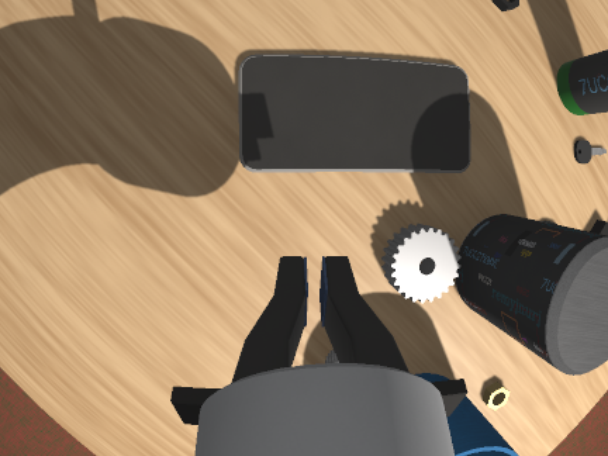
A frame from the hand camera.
the nut located at (497, 399) lateral side vs the fingertips: Right.
the gear located at (431, 268) lateral offset from the jaws: 3 inches right.
the key located at (586, 151) lateral offset from jaws: 9 inches right.
